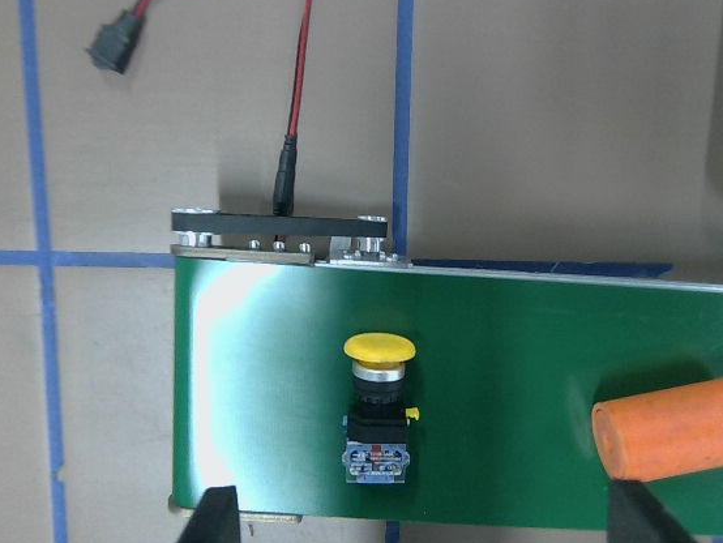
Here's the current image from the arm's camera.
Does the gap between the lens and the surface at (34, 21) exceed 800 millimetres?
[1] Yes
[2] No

2

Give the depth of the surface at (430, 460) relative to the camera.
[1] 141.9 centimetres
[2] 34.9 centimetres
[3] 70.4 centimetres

2

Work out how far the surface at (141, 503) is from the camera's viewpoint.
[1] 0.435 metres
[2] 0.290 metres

1

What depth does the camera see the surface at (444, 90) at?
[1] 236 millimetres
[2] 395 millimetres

2

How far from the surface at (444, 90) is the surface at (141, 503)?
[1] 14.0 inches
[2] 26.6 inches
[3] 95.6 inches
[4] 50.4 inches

1

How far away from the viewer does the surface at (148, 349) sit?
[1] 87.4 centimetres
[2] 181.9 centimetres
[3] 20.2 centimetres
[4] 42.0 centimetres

4

